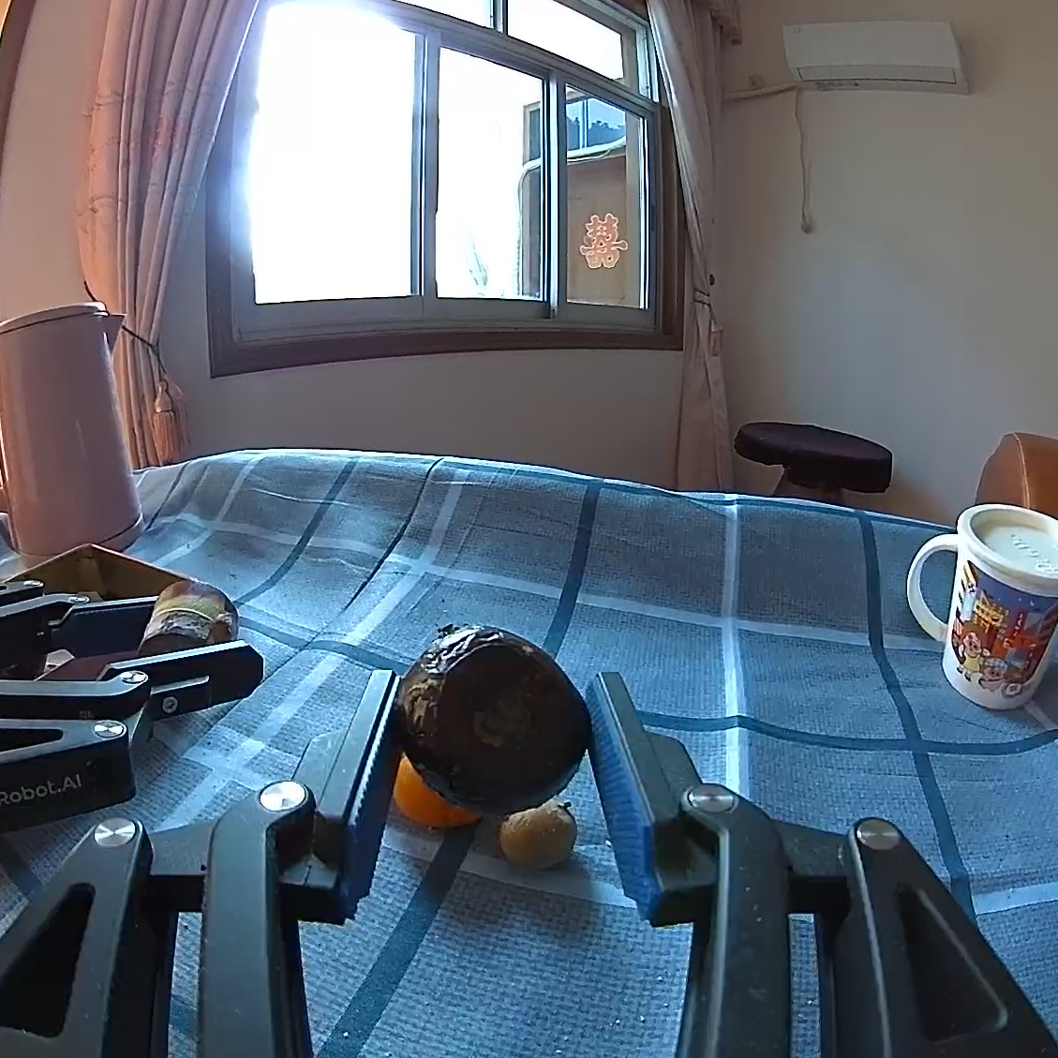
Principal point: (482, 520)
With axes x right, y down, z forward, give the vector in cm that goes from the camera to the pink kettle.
(-37.6, -4.2, 40.5)
